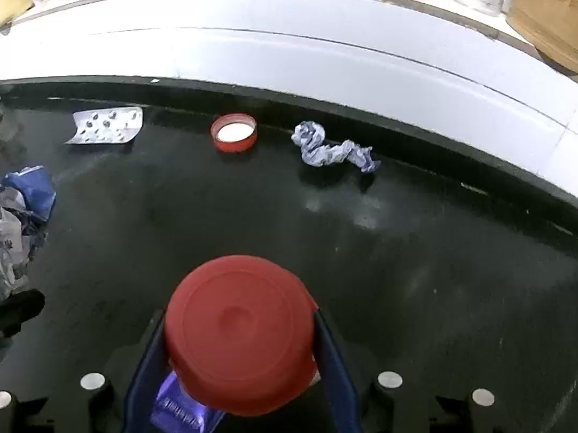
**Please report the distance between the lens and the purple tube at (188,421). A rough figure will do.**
Maybe 21 centimeters.

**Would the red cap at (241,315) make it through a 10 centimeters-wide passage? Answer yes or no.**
Yes

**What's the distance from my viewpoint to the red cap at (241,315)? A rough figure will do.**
The red cap at (241,315) sits about 11 centimeters away.

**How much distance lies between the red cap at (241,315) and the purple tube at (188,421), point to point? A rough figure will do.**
The distance is about 15 centimeters.

